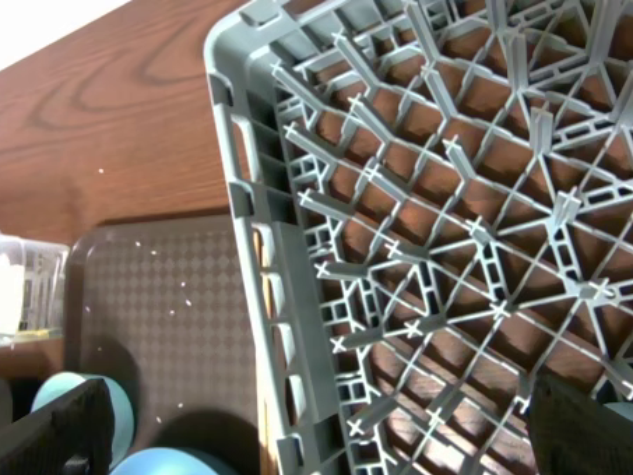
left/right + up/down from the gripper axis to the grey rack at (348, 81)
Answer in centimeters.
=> 1.9 right; 3.9 up
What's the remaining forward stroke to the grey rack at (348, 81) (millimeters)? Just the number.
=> 357
